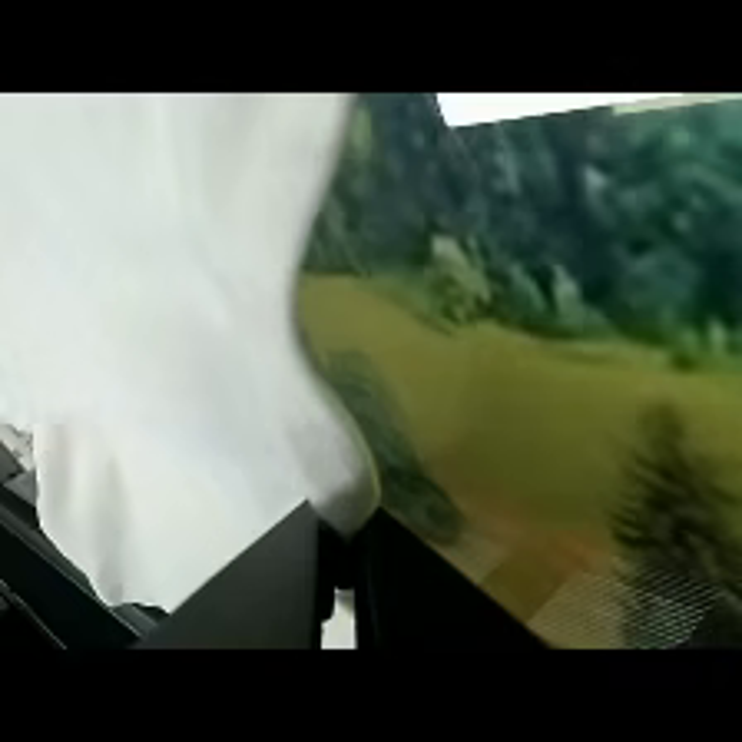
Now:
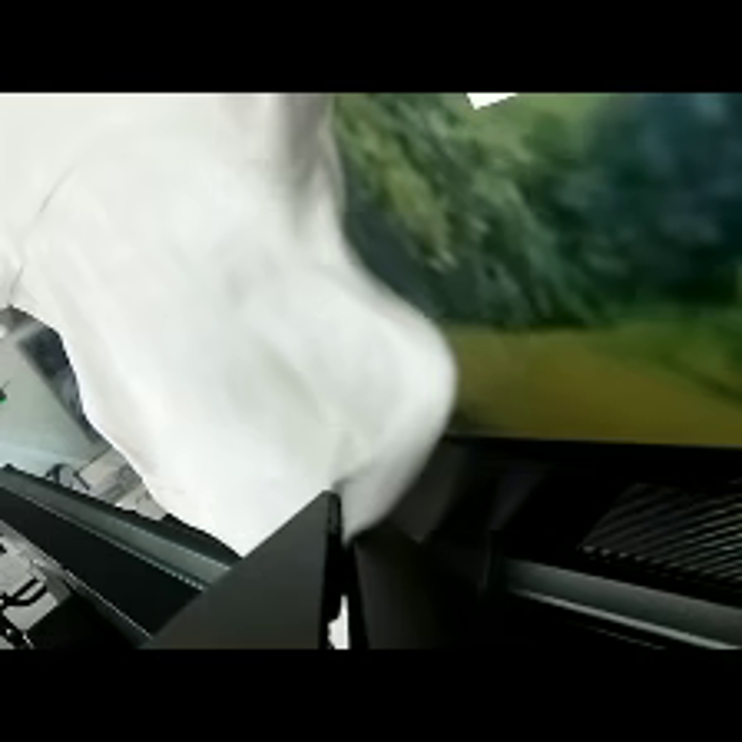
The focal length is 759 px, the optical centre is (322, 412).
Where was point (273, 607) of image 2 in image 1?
on the gripper
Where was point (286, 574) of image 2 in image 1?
on the gripper
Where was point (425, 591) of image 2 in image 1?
on the gripper
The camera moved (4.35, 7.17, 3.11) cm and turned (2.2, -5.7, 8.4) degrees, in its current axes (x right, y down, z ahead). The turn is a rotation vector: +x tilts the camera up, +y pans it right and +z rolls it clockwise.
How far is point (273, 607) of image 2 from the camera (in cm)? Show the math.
Match in image 1: it moves with the camera, so can't triangulate
Estimated depth ≈ 11.0 cm
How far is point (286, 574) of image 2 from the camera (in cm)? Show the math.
Match in image 1: it moves with the camera, so can't triangulate
Estimated depth ≈ 12.1 cm
